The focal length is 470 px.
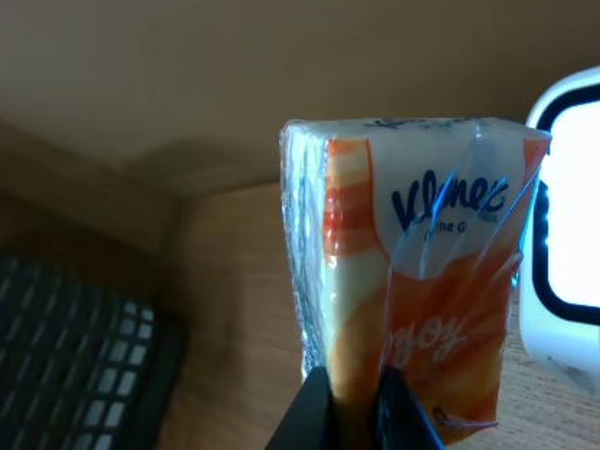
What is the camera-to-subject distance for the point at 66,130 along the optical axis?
0.644m

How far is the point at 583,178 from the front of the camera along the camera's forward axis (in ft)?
0.519

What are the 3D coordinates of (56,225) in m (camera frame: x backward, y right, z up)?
(-0.772, -0.373, 0.000)

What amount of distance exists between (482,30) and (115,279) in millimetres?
710

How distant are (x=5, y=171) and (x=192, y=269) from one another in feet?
1.056

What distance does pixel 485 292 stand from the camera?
9.0cm

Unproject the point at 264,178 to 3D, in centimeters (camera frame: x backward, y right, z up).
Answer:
(-58.4, -4.2, 5.7)

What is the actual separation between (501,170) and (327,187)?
0.032 meters

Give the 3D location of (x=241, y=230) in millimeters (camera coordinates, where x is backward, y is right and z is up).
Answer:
(-592, -70, -7)

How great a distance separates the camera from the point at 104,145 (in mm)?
658

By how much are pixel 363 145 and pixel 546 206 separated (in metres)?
0.128

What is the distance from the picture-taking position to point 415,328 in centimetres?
8.7

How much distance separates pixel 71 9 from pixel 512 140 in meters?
0.372

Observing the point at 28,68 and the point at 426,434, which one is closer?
the point at 426,434

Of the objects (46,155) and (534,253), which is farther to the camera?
(46,155)

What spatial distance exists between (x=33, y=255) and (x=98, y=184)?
141mm

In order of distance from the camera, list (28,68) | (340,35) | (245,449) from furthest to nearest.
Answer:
(28,68), (245,449), (340,35)

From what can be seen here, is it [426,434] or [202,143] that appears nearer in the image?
[426,434]

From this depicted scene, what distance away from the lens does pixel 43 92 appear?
1.753 ft

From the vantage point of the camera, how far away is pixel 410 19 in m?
0.243

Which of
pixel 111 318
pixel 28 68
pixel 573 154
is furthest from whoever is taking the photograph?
pixel 111 318

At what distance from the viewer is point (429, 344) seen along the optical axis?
0.090 metres

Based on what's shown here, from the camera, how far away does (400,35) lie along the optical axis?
0.846 feet
